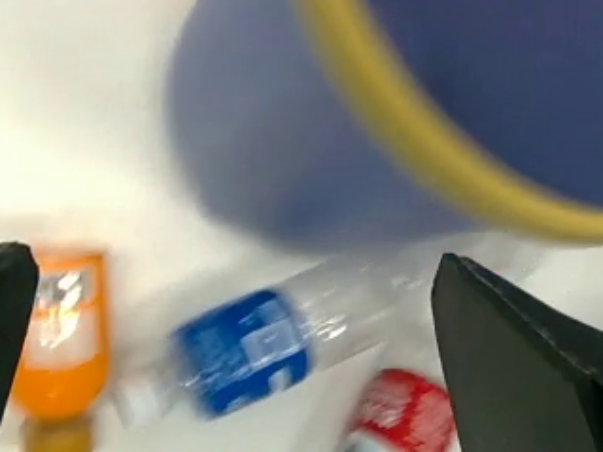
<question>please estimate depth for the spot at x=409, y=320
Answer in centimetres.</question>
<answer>About 56.1cm.</answer>
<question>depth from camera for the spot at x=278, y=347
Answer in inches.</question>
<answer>About 17.4in.</answer>
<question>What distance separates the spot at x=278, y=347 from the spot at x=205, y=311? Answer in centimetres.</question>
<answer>About 7.0cm.</answer>
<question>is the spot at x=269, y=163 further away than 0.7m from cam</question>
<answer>No.</answer>
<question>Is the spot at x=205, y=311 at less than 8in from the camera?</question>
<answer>No.</answer>
